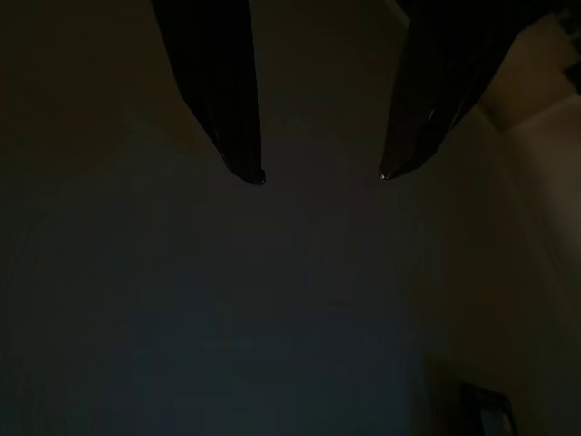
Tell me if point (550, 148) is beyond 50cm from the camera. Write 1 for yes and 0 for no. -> 1
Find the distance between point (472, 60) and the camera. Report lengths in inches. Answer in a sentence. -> Point (472, 60) has a depth from the camera of 2.6in.
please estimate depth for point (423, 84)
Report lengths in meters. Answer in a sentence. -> The depth of point (423, 84) is 0.078m.
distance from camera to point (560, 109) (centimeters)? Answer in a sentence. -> From where the picture was taken, point (560, 109) is about 82.9cm away.
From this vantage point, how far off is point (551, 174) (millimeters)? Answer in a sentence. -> From the lens, point (551, 174) is about 834mm away.
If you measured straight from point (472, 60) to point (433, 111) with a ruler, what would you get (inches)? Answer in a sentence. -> Taking depth into account, point (472, 60) and point (433, 111) are 0.5in apart.
